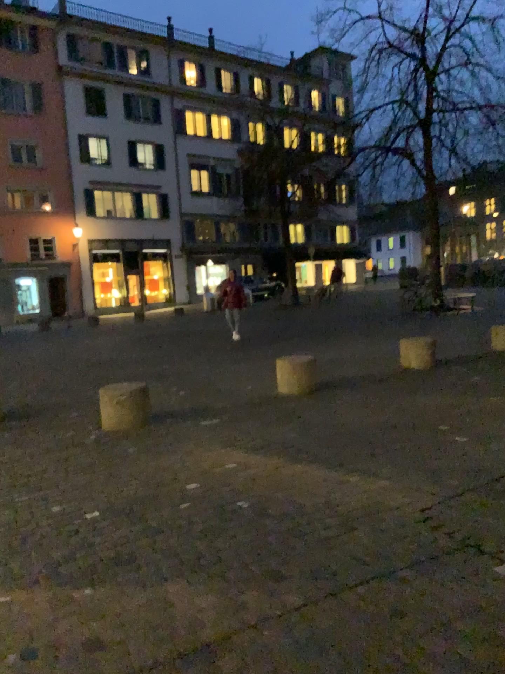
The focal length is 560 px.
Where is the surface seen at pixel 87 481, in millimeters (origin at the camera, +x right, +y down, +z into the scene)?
(-1172, 1083, 3986)

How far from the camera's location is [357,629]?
209cm

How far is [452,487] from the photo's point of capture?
3512 mm

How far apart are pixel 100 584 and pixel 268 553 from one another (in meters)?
0.80

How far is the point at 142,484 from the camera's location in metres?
3.83

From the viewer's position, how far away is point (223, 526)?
3.07m

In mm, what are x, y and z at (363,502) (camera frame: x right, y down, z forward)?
(665, 1032, 3336)

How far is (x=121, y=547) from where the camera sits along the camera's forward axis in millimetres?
2904

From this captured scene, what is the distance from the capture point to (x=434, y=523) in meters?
3.00

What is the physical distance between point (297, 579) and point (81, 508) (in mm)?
1623

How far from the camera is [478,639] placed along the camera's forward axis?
1975mm

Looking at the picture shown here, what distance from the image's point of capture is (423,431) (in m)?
4.78

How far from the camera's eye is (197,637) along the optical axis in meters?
2.10

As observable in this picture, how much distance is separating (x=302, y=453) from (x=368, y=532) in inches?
58.1

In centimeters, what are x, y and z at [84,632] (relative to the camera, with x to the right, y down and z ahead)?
(-66, 119, 220)
